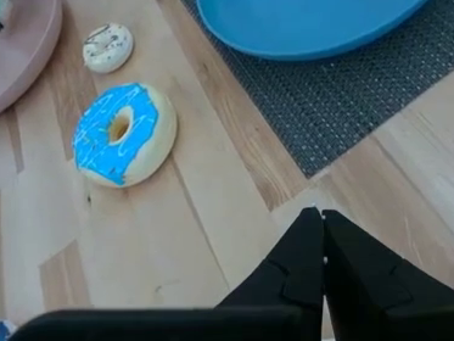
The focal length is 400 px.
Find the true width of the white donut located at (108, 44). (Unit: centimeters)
4.9 cm

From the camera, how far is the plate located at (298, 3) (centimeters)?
30.0 cm

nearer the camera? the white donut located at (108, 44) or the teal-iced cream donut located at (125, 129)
The teal-iced cream donut

